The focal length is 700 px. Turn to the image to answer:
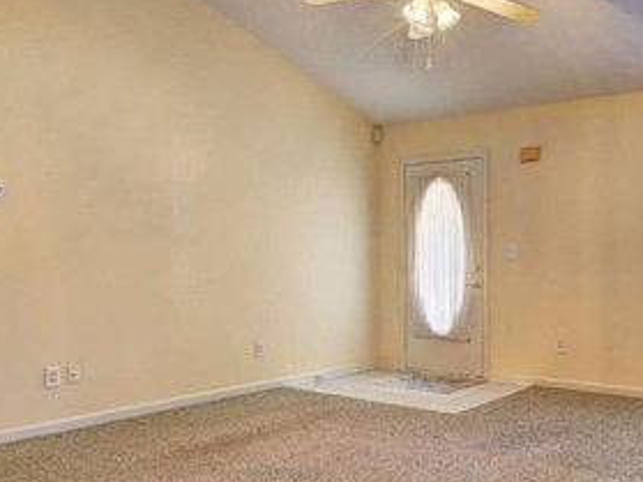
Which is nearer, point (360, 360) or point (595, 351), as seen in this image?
point (595, 351)

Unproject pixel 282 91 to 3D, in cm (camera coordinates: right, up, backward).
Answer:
(-29, 131, -631)

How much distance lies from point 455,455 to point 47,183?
125 inches

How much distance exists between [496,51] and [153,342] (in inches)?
133

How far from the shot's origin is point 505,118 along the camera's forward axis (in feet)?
19.9

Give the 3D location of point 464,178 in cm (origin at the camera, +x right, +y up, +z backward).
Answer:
(135, 58, -639)

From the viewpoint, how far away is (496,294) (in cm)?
616

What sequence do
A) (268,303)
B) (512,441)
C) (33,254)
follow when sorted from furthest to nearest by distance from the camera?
(268,303), (33,254), (512,441)

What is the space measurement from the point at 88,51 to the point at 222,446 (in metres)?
2.82

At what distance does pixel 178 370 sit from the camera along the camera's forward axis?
5627 mm

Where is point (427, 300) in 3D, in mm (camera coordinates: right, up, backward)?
(1051, -581, -6694)

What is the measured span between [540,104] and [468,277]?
1706 millimetres

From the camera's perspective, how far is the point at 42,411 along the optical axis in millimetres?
4978

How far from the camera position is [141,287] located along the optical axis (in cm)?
545

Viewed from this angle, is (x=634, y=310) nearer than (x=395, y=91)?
Yes

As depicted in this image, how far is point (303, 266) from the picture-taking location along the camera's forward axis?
21.2ft

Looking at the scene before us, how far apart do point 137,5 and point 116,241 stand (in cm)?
170

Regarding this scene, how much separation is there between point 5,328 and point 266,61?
2888mm

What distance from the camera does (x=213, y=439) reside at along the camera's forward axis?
182 inches

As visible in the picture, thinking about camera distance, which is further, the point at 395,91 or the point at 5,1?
the point at 395,91

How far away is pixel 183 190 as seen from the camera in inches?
224

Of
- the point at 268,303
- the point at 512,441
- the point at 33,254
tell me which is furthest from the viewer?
the point at 268,303

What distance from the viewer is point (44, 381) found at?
4999mm
